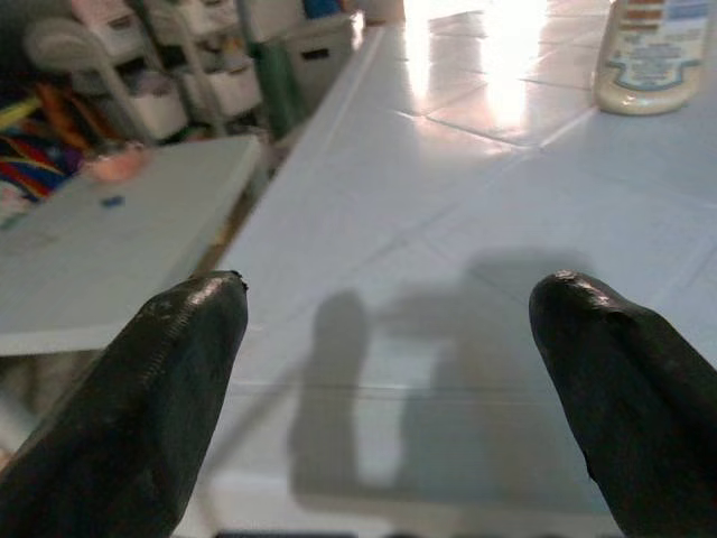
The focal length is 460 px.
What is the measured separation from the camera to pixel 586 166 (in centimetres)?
24.9

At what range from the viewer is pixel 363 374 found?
0.533ft

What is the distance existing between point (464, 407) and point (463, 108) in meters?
0.277

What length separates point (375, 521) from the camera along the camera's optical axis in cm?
13.0

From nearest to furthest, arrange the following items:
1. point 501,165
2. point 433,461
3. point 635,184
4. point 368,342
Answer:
point 433,461 → point 368,342 → point 635,184 → point 501,165

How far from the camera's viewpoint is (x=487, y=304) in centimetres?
17.8

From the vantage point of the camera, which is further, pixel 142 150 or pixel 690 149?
pixel 142 150

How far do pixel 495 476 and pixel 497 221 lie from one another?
12.9cm

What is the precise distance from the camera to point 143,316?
0.241ft

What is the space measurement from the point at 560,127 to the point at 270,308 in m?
0.223

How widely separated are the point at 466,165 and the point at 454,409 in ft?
0.564

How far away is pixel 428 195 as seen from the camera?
0.254 m

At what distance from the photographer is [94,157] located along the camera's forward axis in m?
1.031

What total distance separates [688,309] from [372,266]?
123 mm

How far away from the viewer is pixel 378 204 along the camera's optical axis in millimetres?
256

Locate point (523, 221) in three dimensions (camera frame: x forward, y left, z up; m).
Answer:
(0.218, -0.077, 0.022)

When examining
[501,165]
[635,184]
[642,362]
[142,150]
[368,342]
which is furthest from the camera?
[142,150]

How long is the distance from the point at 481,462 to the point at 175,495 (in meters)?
0.090

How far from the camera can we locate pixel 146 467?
6.1cm

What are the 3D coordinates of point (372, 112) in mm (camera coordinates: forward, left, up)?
(387, -8, 133)

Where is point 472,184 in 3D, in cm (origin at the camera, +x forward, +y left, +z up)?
(25.4, -6.1, 4.7)

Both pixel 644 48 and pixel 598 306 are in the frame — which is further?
pixel 644 48

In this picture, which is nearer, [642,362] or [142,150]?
[642,362]
